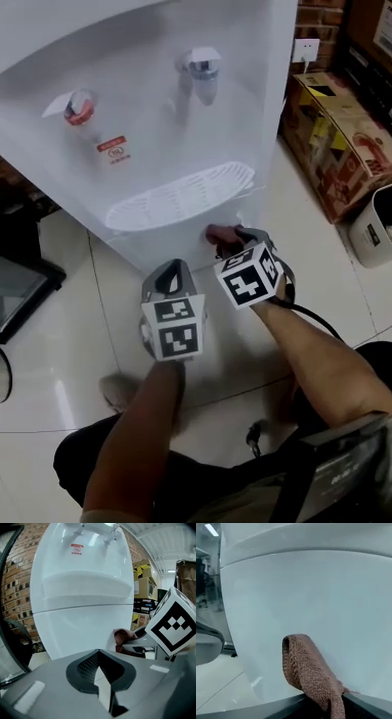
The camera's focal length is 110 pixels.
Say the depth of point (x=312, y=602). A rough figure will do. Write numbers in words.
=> nine centimetres
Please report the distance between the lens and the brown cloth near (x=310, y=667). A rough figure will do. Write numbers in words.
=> eight centimetres
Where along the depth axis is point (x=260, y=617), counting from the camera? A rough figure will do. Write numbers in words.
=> fourteen centimetres
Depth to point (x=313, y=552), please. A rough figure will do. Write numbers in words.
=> eight centimetres
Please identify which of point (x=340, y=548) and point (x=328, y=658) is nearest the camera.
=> point (x=340, y=548)
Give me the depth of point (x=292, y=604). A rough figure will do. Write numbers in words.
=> ten centimetres
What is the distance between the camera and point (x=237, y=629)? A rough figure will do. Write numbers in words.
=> nineteen centimetres
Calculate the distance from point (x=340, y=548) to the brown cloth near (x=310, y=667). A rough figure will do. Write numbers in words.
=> nine centimetres
